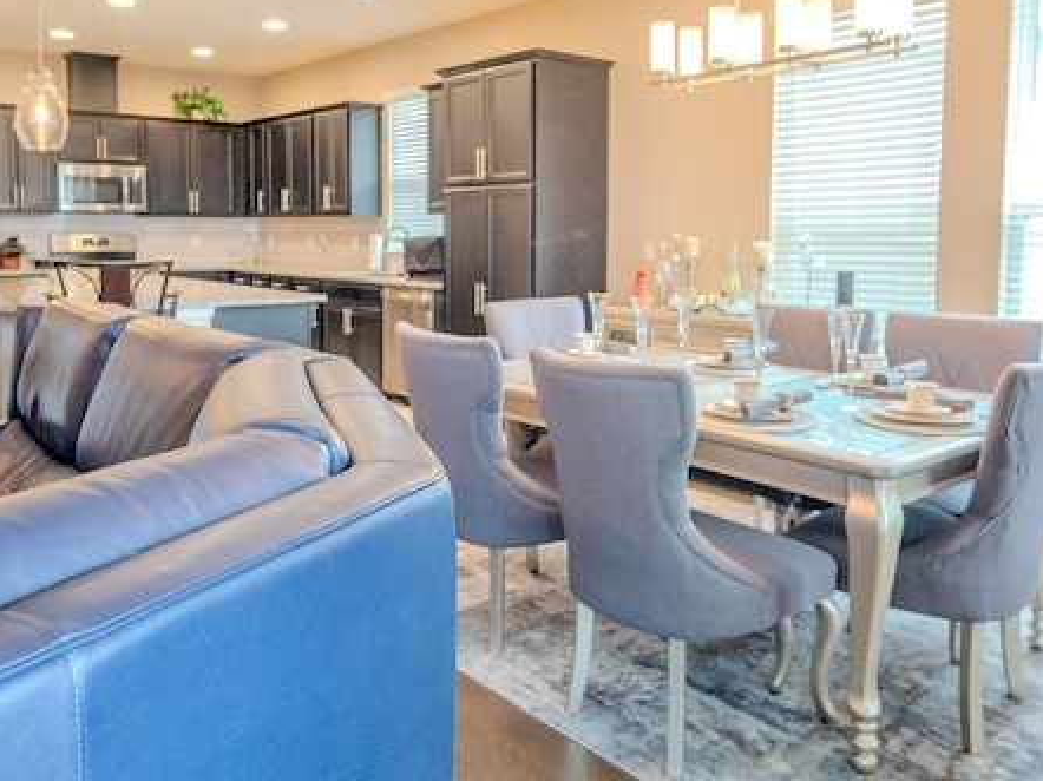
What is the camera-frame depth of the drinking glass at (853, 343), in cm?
269.7
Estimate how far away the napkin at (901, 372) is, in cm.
264.6
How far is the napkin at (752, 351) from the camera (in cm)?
306.4
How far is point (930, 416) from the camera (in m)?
2.248
